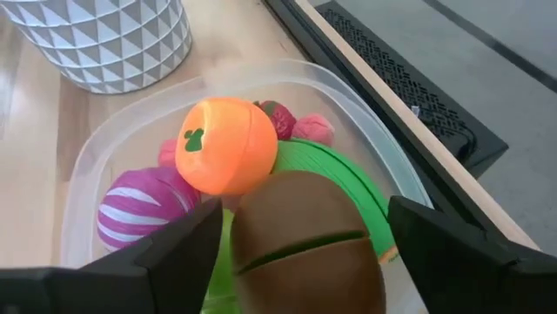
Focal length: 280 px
### Would a 8.2 cm advance of the TCP along its approach vector fall short of the tupperware? (yes/no)
Yes.

### Is the gripper lined up with the tupperware to within 1 cm? (yes/no)
No.

### how far up or down should you move the gripper, in its own frame, to line up on the brown fruit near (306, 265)?
Down by 0.3 cm.

